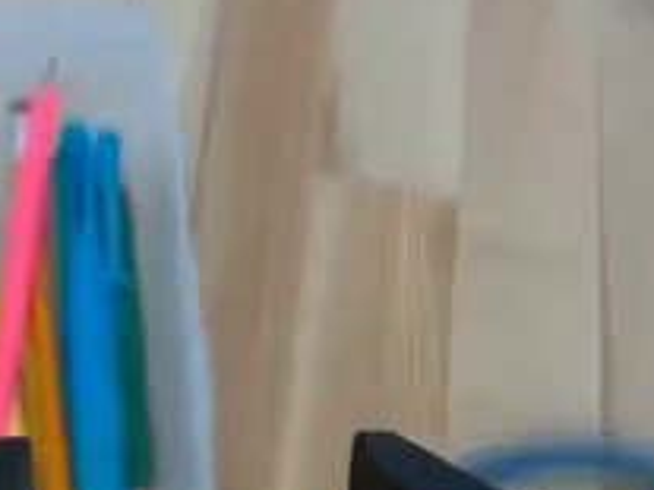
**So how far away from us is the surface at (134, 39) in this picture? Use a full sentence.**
From the lens, the surface at (134, 39) is about 31.4 cm away.

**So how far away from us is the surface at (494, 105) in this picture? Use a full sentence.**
From the lens, the surface at (494, 105) is about 34.2 cm away.

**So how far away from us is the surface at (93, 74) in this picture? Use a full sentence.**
From the lens, the surface at (93, 74) is about 30.3 cm away.

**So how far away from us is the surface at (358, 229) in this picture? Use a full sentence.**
From the lens, the surface at (358, 229) is about 31.1 cm away.

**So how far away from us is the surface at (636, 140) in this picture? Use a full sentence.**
From the lens, the surface at (636, 140) is about 35.0 cm away.

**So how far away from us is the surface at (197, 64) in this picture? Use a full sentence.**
From the lens, the surface at (197, 64) is about 32.0 cm away.

